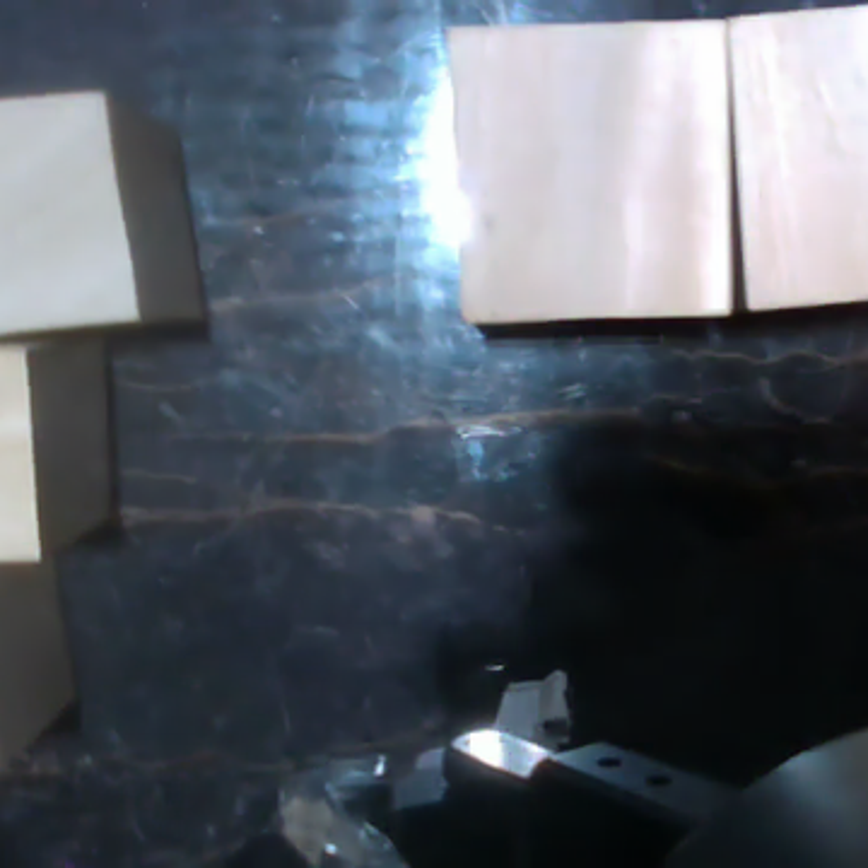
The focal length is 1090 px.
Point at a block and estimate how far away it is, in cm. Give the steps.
Location: (591, 100)
Endpoints: (460, 175), (728, 167)
Size in the image = √((728 − 460)² + (175 − 167)²) = 268 px
Physical size ≈ 5.6 cm
Distance from the camera = focal length × physical size ÷ size in the image = 1090 × 5.6 ÷ 268 = 22.8 cm
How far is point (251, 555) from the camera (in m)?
0.30
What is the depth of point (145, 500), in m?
0.29
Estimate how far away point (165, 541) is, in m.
0.29
